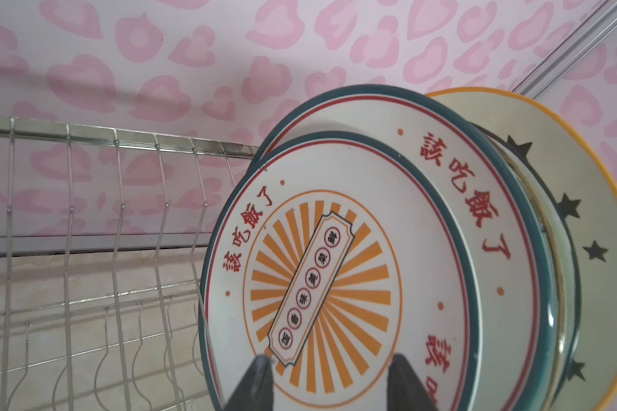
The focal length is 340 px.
Input: left/right distance from the fingertips to the dish rack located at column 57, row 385
Output: left by 11.5 inches
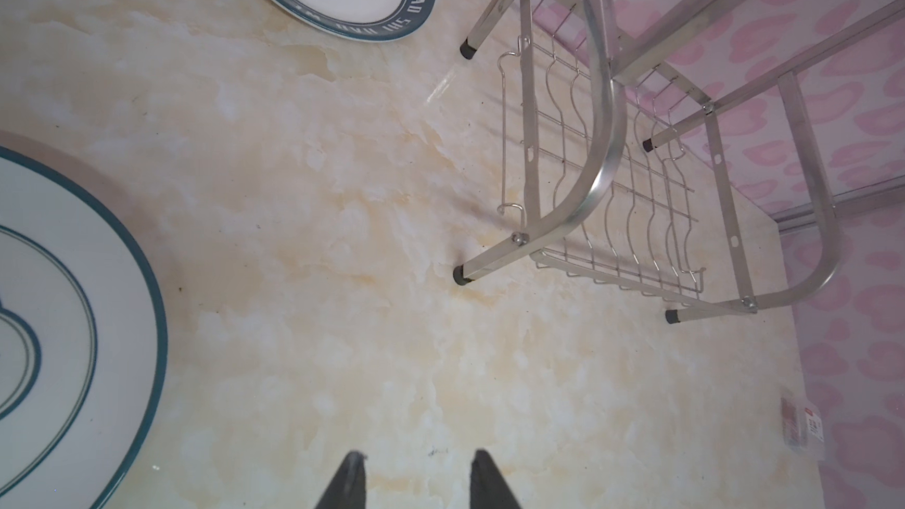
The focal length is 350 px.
Input: left/right distance from the fingertips to the dish rack located at column 614, row 164
Output: right by 4.2 inches
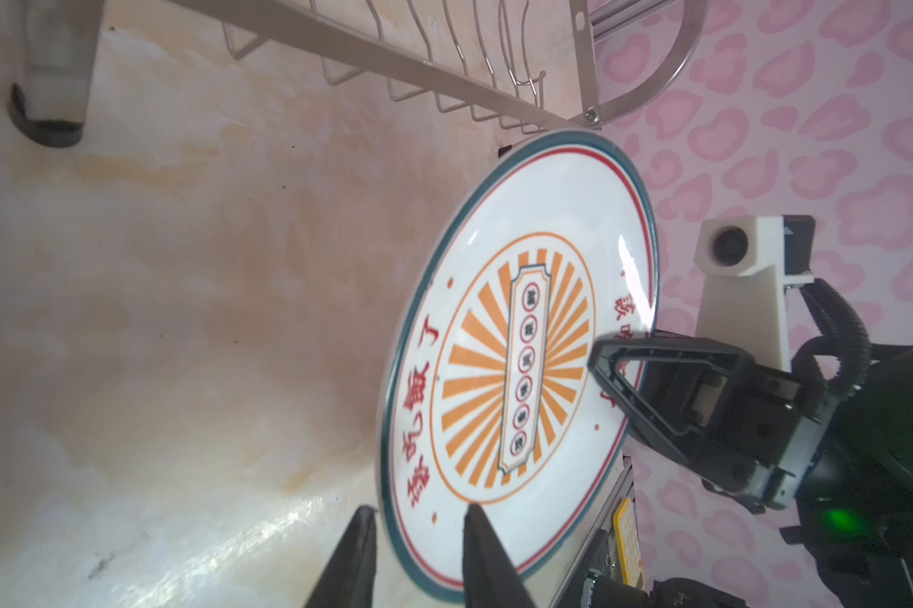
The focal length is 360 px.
Input: left/right distance from the fingertips to the dish rack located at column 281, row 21
Output: left by 1.2 inches
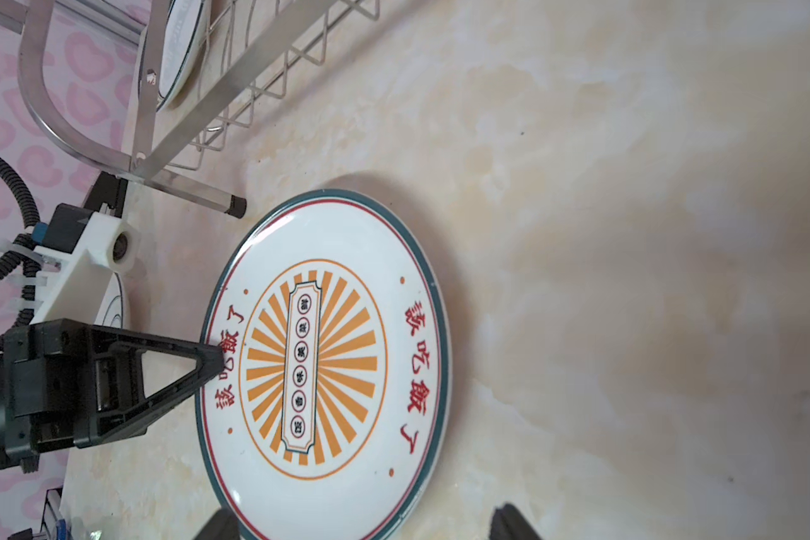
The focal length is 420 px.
Input: left/right distance from the fingertips to the lettered plate located at column 323, row 410
Output: left by 0.7 inches
